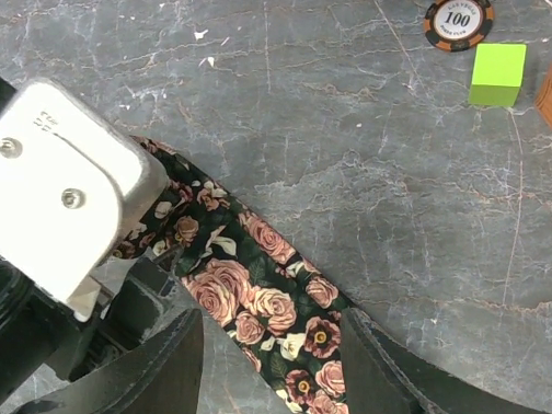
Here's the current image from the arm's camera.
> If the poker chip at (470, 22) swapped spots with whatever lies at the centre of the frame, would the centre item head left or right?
right
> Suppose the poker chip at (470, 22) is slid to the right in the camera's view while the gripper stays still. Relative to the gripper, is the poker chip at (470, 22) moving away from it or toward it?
away from it
